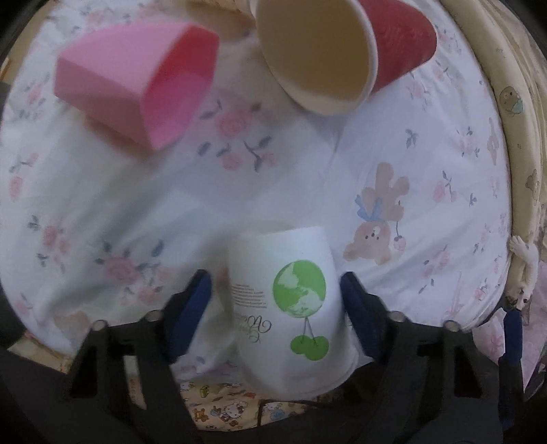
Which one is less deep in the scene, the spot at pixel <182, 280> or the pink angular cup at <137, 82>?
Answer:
pink angular cup at <137, 82>
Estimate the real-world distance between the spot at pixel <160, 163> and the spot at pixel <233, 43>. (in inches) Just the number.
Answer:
3.8
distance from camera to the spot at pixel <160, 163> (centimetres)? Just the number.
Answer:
11.0
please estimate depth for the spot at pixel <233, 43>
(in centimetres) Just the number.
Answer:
10.4
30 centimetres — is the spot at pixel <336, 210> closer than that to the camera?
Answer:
yes
